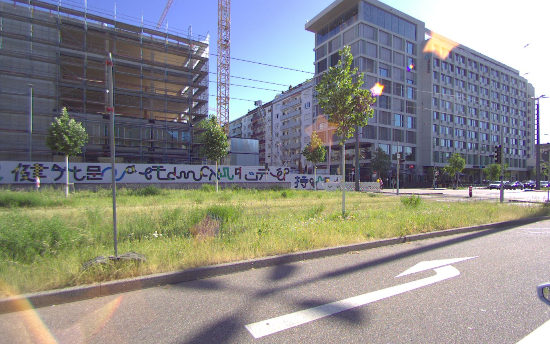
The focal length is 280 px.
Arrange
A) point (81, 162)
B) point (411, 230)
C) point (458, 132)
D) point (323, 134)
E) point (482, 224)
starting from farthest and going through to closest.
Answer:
1. point (458, 132)
2. point (323, 134)
3. point (81, 162)
4. point (482, 224)
5. point (411, 230)

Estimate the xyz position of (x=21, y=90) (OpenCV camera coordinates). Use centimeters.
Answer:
(-2922, -923, 3230)

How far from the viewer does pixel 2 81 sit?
3141 cm

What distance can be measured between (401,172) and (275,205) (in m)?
53.5

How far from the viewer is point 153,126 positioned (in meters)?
39.2

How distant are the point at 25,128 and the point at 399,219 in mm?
39345

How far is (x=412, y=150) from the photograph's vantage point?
212ft

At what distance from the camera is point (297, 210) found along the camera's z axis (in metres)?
11.3

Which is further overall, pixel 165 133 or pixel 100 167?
pixel 165 133

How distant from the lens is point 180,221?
337 inches

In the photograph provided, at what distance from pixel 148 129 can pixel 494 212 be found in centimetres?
3926

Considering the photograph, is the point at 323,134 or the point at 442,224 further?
the point at 323,134

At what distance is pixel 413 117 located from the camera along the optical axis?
62.1m

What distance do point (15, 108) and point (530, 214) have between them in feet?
143

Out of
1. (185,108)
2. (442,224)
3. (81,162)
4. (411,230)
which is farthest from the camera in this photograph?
(185,108)

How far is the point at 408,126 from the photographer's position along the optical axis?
2393 inches

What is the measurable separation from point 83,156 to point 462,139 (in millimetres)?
77602

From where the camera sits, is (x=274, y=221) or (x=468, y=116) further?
(x=468, y=116)

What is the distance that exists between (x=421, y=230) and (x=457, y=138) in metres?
73.1

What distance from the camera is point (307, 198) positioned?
16778 mm

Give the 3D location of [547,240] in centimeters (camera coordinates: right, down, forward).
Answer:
(632, 150, 660)

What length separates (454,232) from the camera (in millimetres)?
7278

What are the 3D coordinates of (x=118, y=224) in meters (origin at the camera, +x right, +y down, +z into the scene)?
(-4.61, 1.40, 8.18)
